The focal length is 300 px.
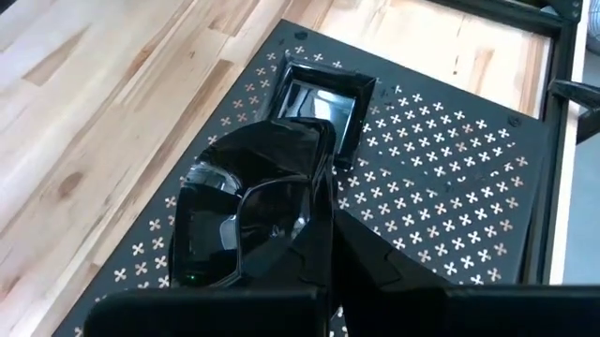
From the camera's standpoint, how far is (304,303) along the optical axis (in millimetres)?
35

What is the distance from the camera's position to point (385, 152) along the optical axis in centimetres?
20.1

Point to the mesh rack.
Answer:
[441, 211]

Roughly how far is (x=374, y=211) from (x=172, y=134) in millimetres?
270

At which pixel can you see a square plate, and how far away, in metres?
(319, 98), 0.194 metres

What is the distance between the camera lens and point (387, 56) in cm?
40.7

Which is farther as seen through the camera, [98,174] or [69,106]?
[69,106]

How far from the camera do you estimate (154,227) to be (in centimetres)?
17.9

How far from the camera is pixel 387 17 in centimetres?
43.4

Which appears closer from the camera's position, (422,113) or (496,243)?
(496,243)

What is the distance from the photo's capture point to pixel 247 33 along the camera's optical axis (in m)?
0.418

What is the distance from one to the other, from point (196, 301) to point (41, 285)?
367 mm

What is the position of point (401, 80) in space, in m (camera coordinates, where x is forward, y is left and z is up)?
(0.223, -0.070, 0.065)

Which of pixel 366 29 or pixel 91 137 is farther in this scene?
pixel 366 29

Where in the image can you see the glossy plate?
[238, 220]

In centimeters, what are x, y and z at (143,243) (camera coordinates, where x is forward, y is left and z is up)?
(17.5, 9.4, -4.4)

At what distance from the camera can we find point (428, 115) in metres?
0.211

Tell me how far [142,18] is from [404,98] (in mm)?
402

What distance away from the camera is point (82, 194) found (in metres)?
0.326

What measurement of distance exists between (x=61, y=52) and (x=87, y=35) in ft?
0.134
